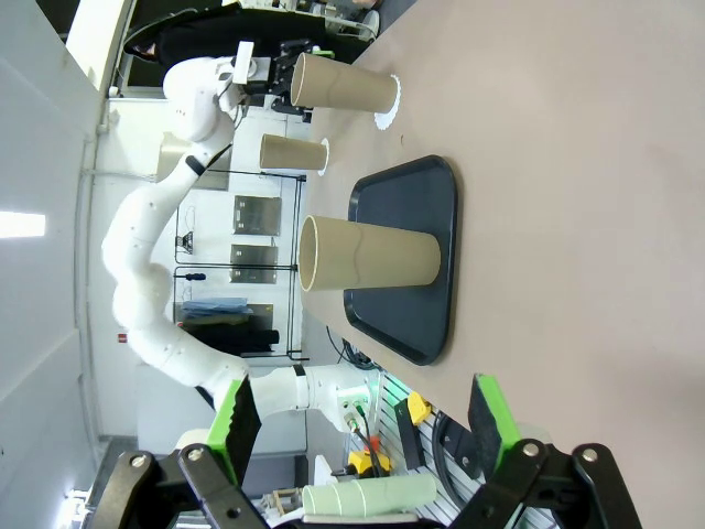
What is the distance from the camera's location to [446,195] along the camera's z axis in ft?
1.522

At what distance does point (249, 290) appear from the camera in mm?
4100

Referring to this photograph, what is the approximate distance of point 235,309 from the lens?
4004mm

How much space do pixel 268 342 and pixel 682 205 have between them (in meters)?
4.065

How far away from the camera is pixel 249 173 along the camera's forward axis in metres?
4.058

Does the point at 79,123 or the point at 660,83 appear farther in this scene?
the point at 79,123

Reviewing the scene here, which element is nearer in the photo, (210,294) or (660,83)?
(660,83)

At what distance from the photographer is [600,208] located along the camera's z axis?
0.267 metres

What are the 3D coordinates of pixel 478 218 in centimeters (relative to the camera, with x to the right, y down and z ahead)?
(13.2, -5.9, 41.3)

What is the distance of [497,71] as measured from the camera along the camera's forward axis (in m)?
0.373

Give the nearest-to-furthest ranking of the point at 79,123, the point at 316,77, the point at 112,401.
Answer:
the point at 316,77 → the point at 79,123 → the point at 112,401

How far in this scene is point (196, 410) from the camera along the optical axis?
3.994 metres

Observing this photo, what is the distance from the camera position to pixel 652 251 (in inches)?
8.78

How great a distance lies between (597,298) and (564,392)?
85 millimetres

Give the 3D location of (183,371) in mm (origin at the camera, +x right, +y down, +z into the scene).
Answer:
(-388, 222, 830)

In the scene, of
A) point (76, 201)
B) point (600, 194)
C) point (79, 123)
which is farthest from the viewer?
point (76, 201)

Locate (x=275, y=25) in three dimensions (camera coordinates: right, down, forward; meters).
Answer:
(-0.454, -1.420, 1.960)

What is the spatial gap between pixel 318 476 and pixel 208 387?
0.572 m

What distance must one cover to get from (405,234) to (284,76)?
1.376ft

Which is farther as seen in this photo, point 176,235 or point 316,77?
point 176,235

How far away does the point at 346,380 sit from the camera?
970mm

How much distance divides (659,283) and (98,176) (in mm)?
4671

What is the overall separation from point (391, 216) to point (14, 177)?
9.425 feet
